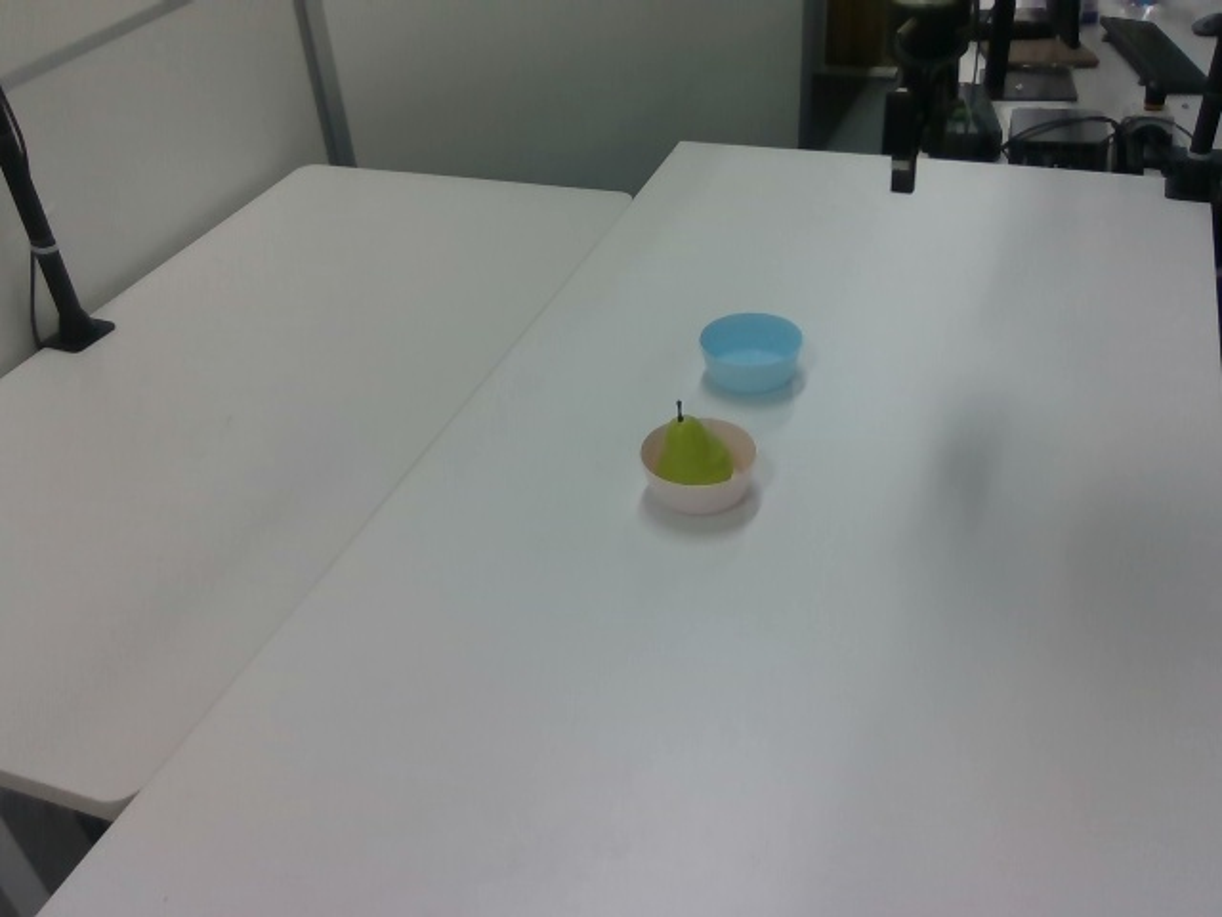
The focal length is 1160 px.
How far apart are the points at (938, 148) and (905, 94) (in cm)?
14.3
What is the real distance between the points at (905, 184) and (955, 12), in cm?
15.2
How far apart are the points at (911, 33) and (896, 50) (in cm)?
2.2
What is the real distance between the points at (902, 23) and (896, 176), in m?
0.134
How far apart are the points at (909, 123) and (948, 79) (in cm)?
8.1
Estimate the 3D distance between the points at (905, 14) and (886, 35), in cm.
2.8
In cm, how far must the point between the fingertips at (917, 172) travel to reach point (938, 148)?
4.5
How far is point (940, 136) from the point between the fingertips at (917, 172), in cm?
4.9
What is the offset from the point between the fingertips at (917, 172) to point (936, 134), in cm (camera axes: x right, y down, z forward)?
2.3, -4.1, 1.4
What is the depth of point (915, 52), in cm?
102.3
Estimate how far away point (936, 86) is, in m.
1.054
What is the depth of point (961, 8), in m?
1.016
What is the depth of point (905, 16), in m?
1.014
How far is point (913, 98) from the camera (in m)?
1.020
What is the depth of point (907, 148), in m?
1.040
